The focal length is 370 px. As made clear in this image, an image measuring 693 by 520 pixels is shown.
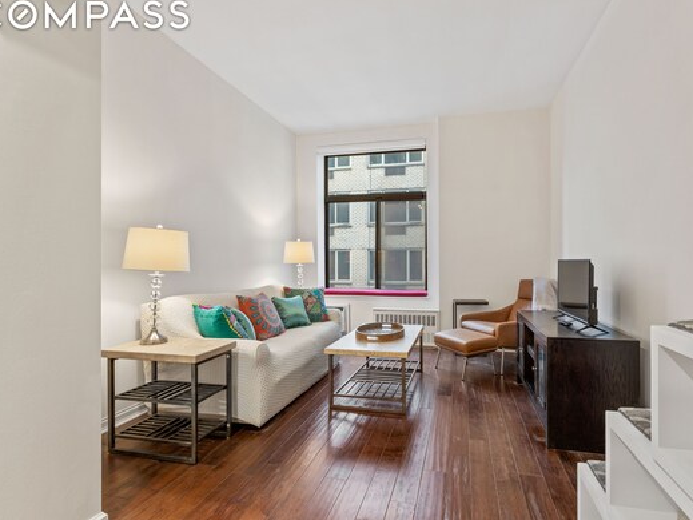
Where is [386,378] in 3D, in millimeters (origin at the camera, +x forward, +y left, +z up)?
(3362, -385, -1094)

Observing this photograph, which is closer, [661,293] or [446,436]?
[661,293]

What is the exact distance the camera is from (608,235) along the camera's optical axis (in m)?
2.52

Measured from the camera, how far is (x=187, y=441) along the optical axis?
89.4 inches

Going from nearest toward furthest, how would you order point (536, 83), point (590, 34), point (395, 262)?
point (590, 34)
point (536, 83)
point (395, 262)

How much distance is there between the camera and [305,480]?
1.91m

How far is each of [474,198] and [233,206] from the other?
2.88m

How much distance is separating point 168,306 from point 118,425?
0.84m

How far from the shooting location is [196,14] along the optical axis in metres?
2.76

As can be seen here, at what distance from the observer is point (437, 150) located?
4.69 metres

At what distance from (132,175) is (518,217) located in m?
3.98

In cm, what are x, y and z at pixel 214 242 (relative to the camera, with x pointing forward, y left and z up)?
(367, 125, 17)

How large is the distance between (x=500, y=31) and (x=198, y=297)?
3195 mm

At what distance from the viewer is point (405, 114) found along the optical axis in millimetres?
4514

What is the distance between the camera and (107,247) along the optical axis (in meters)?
2.59

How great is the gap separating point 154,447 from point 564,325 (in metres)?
2.81

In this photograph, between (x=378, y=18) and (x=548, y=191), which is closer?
(x=378, y=18)

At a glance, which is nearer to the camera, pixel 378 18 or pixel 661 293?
pixel 661 293

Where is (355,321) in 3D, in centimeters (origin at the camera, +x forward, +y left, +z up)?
(512, -16, -86)

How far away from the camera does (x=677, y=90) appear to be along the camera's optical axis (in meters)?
1.64

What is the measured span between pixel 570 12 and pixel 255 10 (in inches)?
89.4

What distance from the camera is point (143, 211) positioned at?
2889 mm

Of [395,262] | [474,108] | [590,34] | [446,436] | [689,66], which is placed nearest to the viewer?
[689,66]
